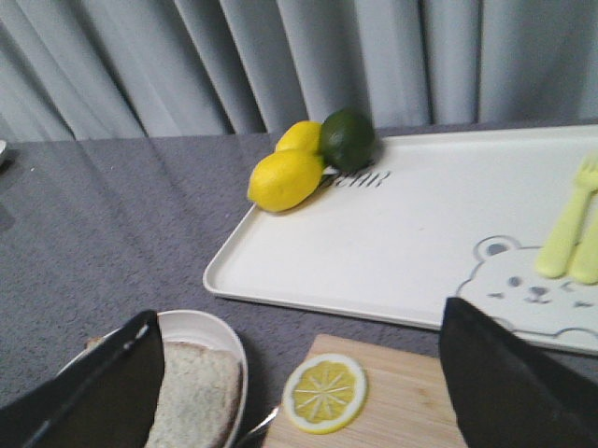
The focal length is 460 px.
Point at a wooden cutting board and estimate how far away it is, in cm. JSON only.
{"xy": [407, 413], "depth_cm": 29.6}
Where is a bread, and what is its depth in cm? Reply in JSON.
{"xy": [200, 392], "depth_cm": 32.4}
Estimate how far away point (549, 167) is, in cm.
46.2
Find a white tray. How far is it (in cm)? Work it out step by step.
Pixel: (451, 215)
Endpoints: (228, 239), (544, 239)
Size in the image = 544 - 228 = 316 px
Actual size ≈ 30.8 cm
Distance from the camera = focal length × actual size / size in the image = 460 × 30.8 / 316 = 44.8 cm
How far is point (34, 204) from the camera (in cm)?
78.5
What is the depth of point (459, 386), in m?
0.10
